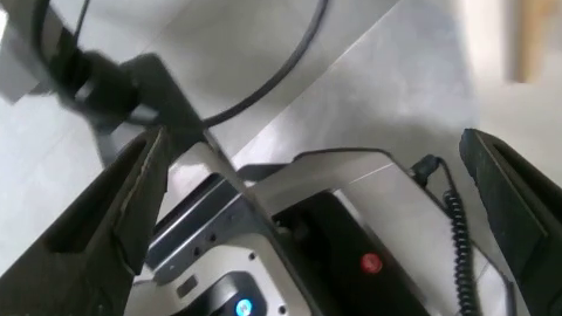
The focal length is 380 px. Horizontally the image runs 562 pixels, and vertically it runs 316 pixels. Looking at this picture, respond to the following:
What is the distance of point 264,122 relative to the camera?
0.970 metres

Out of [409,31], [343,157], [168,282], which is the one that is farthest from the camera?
[409,31]

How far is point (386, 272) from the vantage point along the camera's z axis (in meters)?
0.534

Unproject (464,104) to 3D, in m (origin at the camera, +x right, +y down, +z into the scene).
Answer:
(0.358, -0.104, 0.734)

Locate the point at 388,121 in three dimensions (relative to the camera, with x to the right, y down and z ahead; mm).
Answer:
(229, -79, 813)

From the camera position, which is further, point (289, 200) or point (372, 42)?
point (372, 42)

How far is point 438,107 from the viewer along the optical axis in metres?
0.756

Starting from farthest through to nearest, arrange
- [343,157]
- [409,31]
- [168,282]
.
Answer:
[409,31], [343,157], [168,282]

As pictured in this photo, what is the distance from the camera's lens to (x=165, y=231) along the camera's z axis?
43.7 cm

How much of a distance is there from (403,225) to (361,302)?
0.123 m

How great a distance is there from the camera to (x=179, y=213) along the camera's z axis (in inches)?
17.28

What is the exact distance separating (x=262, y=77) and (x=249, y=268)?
548 mm

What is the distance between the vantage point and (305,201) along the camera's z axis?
1.962 ft

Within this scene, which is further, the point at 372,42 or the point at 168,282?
the point at 372,42

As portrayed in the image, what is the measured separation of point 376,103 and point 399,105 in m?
0.055

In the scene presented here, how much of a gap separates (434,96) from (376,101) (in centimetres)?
12.6

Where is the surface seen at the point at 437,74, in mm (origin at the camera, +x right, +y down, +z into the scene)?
(322, -173, 774)

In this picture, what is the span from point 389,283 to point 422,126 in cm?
36.0

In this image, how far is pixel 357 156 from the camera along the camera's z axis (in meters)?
0.589

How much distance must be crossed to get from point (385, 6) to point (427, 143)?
34.3cm

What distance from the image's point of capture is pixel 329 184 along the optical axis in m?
0.595

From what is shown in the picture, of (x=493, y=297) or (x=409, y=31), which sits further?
(x=409, y=31)

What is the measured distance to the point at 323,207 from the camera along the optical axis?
1.923ft
